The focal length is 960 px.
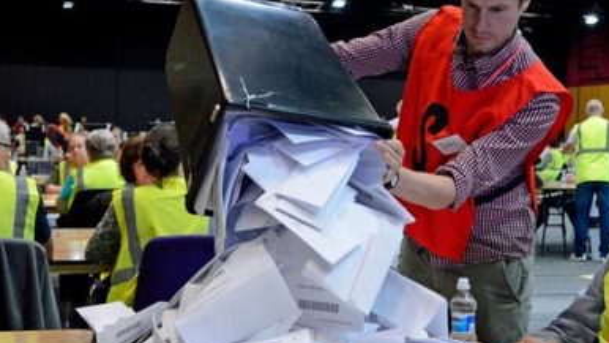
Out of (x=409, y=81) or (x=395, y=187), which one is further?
(x=409, y=81)

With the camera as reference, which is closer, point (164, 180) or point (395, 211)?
point (395, 211)

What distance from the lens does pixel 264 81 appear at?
6.00ft

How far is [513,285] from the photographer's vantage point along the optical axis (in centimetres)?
263

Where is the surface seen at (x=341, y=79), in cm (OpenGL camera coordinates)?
(8, 19, -200)

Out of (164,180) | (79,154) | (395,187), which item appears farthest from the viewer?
(79,154)

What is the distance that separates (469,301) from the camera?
257cm

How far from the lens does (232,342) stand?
1754 mm

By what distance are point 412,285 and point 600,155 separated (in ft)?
28.1

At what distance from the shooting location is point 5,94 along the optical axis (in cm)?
2432

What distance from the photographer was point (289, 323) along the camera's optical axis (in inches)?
70.0

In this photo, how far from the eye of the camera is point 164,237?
11.3 ft

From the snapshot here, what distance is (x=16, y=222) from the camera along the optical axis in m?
4.13

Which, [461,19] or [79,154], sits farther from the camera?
[79,154]

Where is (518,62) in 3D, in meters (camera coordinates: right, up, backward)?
(0.57, 0.29, -2.57)

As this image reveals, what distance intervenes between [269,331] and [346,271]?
0.59ft

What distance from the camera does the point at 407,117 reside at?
2.79 metres

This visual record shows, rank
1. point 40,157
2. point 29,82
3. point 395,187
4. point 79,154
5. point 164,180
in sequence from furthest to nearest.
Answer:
point 29,82
point 40,157
point 79,154
point 164,180
point 395,187

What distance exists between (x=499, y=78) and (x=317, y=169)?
0.93 metres

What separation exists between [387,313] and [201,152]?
19.8 inches

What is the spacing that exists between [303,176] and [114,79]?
2396 centimetres

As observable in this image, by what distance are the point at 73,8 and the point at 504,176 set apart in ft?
77.4

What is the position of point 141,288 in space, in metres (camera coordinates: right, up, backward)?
(-0.59, -0.42, -3.46)
